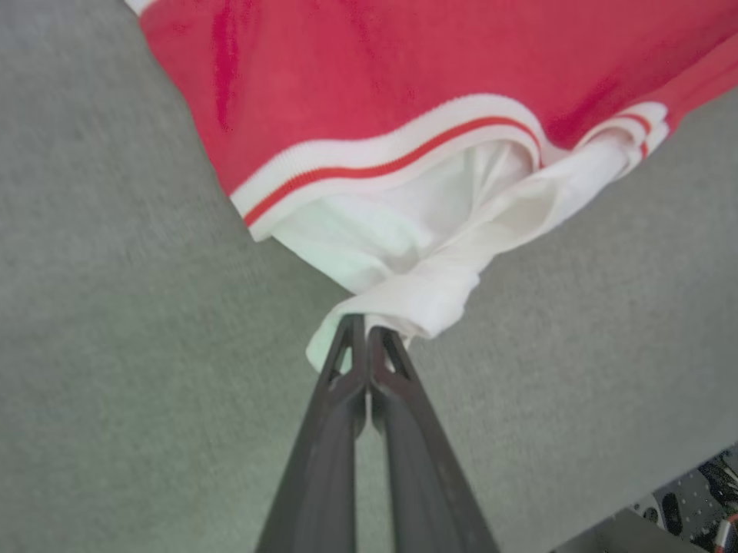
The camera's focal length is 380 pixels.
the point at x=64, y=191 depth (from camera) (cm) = 12
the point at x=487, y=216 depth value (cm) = 13
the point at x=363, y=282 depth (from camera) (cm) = 13
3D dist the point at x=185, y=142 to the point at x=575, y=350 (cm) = 16
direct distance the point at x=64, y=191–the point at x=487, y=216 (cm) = 14
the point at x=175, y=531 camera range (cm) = 13
